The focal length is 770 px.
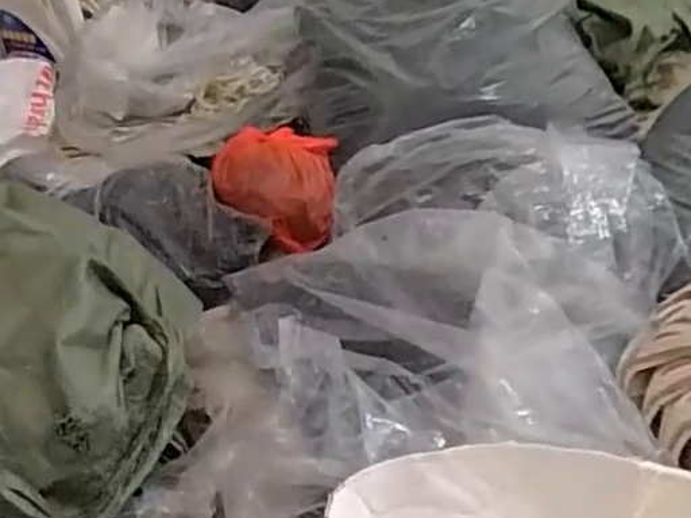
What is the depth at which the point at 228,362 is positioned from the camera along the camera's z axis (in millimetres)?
855

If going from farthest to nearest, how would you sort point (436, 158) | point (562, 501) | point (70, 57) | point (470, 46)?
point (70, 57)
point (470, 46)
point (436, 158)
point (562, 501)

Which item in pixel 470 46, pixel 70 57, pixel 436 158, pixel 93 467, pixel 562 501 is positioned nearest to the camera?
pixel 562 501

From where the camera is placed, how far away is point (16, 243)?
87.4cm

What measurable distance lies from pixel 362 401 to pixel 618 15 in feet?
3.161

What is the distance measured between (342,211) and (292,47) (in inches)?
16.52

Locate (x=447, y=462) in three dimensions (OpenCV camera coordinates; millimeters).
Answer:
(61, 126, 493)

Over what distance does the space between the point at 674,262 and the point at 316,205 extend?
430mm

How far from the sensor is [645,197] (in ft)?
3.252

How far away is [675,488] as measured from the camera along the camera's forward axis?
44.1 centimetres

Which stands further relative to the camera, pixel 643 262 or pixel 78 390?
pixel 643 262

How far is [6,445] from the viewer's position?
2.336 feet

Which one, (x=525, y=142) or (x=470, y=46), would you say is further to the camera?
(x=470, y=46)

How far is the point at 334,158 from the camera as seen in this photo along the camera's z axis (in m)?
1.137

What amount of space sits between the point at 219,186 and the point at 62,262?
0.993 ft

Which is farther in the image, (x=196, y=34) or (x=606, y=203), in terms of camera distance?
(x=196, y=34)

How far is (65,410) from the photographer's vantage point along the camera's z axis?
701 millimetres

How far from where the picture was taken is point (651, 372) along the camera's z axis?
30.62 inches

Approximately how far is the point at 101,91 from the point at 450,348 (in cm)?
83.6

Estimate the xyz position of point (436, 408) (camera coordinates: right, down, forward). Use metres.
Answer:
(0.083, 0.142, 0.752)

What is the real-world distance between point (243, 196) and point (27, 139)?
31.2cm

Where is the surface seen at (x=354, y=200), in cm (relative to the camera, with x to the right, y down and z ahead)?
(0.8, -7.6, 101.4)

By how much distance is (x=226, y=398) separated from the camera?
82.6cm
